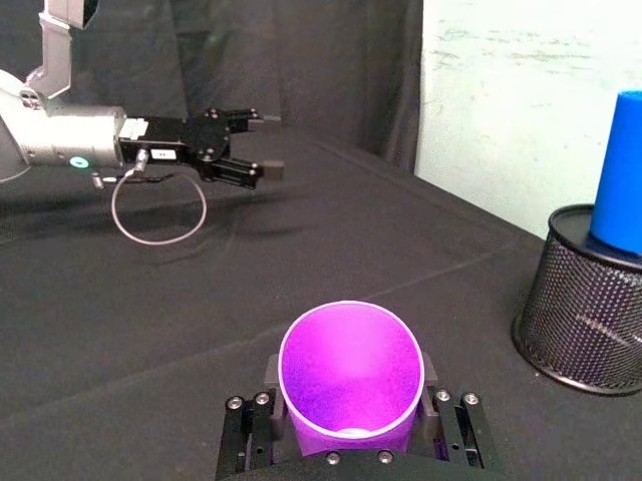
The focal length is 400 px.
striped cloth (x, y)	not in the image
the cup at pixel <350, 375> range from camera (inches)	6.9
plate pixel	not in the image
